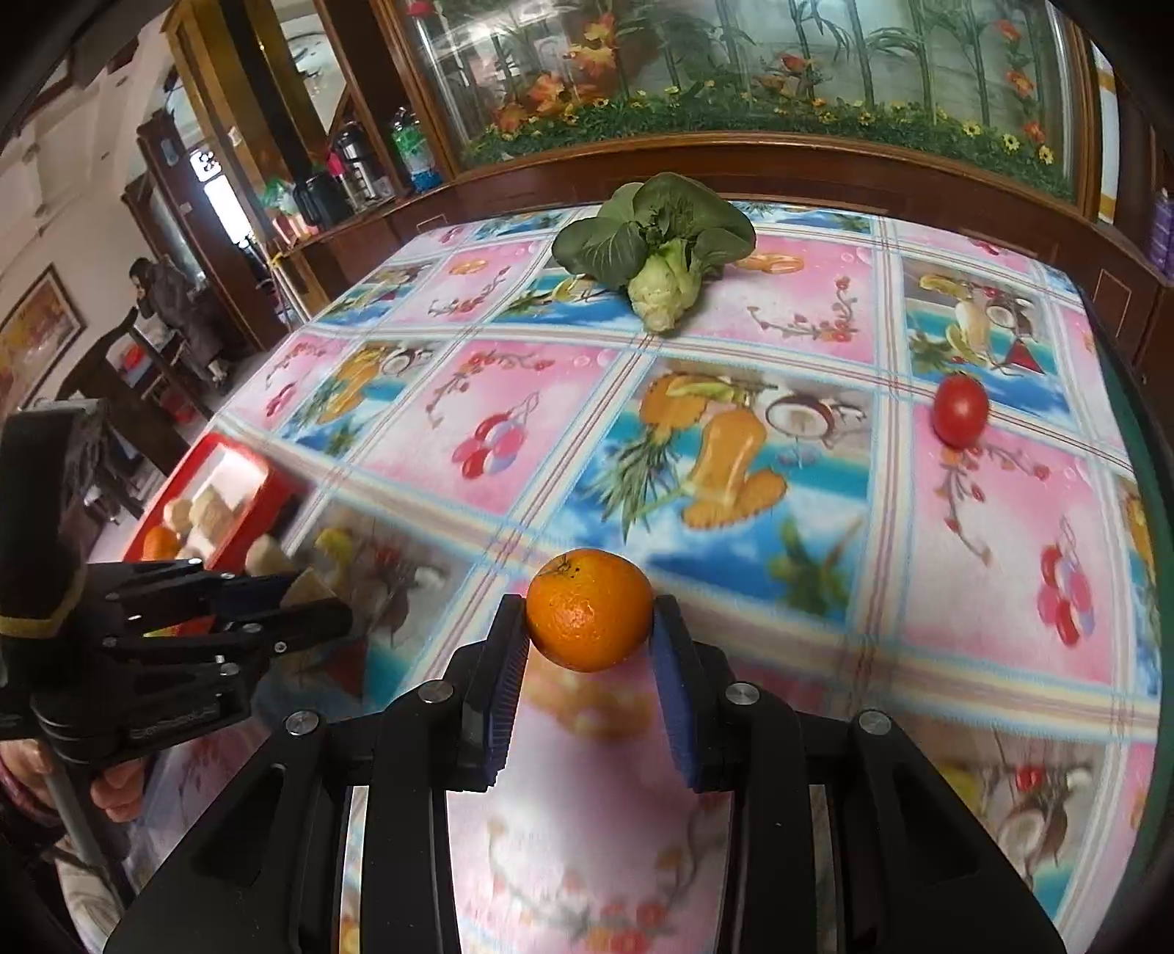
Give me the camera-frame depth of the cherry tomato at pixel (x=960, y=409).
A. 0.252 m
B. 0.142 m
B
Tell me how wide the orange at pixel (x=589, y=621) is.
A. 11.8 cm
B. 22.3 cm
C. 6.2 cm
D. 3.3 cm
D
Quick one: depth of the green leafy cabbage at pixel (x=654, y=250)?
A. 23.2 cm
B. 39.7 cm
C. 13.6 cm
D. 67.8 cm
A
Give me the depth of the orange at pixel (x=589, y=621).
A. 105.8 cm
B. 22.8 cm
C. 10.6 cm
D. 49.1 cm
C
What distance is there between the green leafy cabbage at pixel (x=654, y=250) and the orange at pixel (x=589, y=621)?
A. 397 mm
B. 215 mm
B
